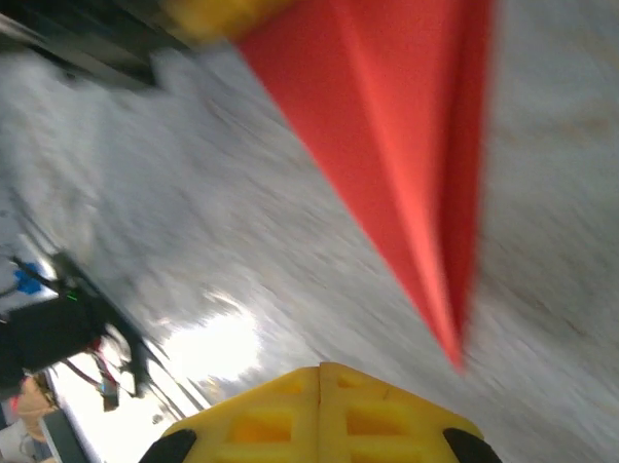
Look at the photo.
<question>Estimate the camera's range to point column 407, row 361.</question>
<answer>13.2 cm</answer>
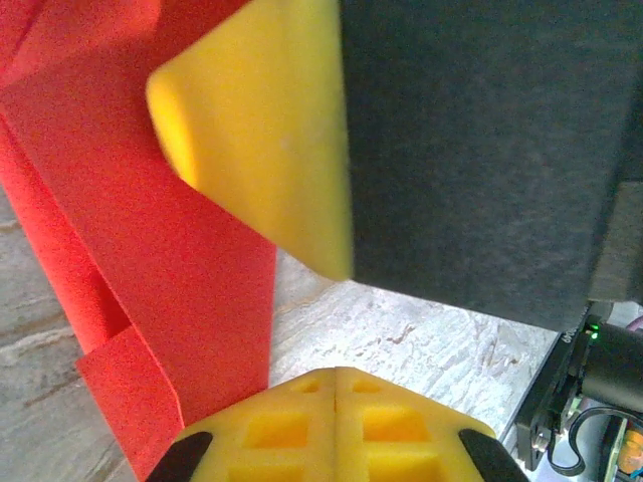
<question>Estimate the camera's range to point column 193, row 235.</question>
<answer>7.3 cm</answer>
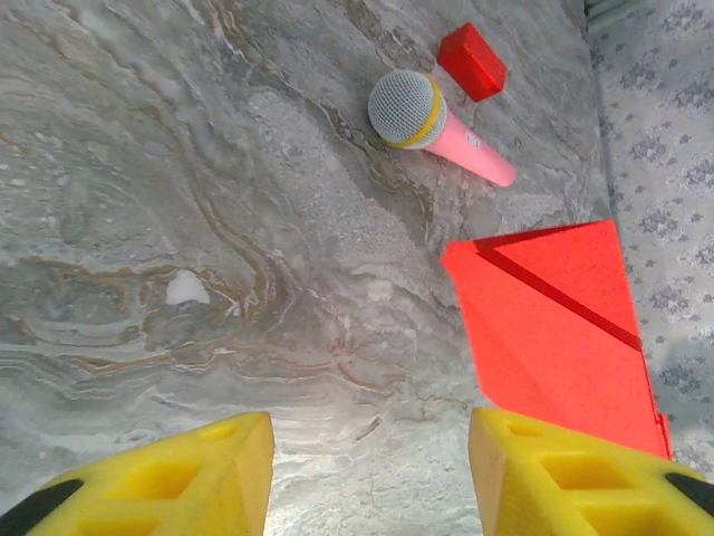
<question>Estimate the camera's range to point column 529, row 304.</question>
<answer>20.2 cm</answer>
